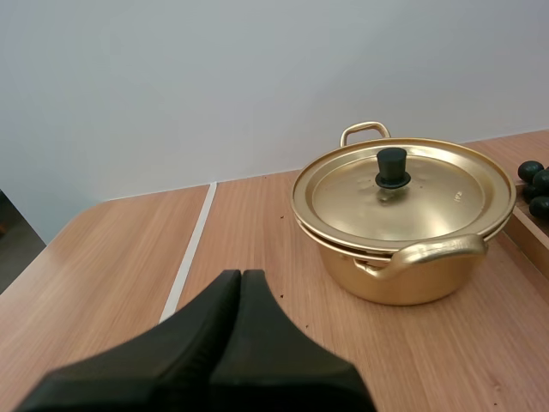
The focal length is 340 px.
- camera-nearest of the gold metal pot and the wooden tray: The gold metal pot.
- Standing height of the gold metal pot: 0.101 metres.
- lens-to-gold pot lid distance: 0.259 metres.
